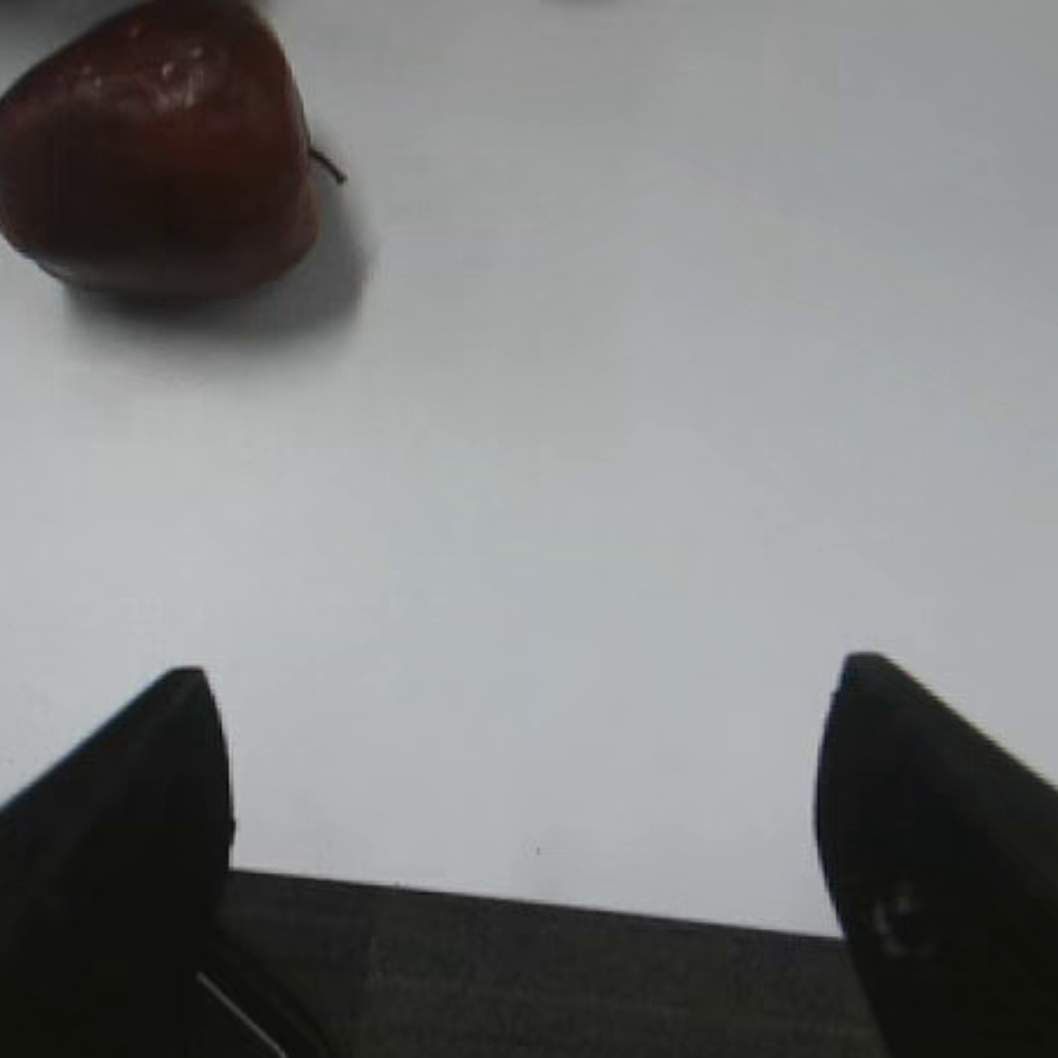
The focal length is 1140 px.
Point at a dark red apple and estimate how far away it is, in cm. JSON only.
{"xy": [157, 152], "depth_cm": 26.5}
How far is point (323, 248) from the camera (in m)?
0.332
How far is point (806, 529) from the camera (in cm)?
32.0
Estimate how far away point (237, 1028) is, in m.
0.273
